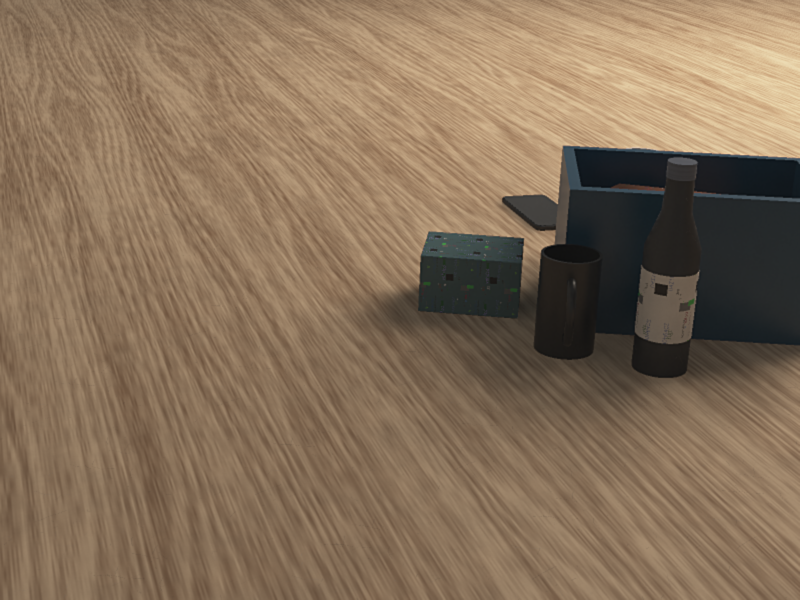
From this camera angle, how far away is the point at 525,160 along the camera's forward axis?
225.2 cm

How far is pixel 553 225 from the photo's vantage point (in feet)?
6.20

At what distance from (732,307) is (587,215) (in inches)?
7.84

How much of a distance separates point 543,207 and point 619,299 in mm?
474

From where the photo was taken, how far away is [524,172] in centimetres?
218.0

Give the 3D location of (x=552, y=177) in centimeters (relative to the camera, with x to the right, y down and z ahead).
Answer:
(24.8, -19.9, 215.7)

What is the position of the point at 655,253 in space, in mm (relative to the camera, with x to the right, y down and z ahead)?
(266, -48, 1379)

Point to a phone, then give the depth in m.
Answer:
(534, 210), 1.952 m

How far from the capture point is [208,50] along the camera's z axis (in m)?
3.09

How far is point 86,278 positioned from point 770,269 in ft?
2.68

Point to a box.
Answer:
(471,274)

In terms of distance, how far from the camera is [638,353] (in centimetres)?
142.7

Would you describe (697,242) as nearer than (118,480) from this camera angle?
No

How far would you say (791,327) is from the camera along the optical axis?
1512 millimetres

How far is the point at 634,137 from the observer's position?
95.87 inches

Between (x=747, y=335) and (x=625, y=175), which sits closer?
(x=747, y=335)

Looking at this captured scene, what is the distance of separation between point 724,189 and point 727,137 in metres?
0.85

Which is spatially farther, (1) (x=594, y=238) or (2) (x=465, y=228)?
(2) (x=465, y=228)

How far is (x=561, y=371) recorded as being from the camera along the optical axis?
1.43 m
